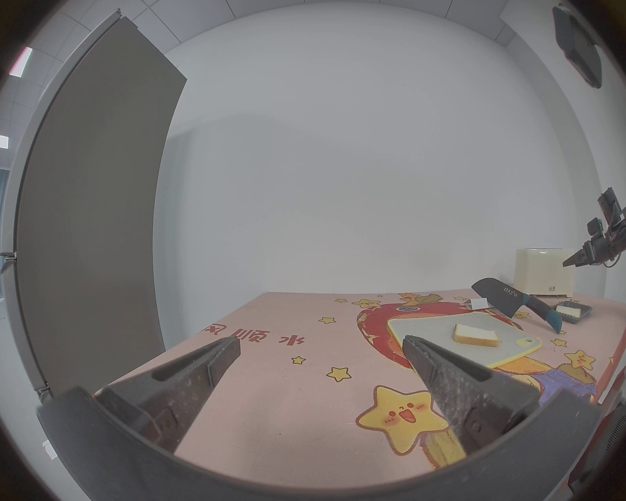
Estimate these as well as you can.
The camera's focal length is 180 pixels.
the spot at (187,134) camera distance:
27 inches
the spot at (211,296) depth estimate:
27 inches
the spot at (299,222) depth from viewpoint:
25 inches
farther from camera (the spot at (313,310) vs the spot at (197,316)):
The spot at (197,316)
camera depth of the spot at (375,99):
24 inches
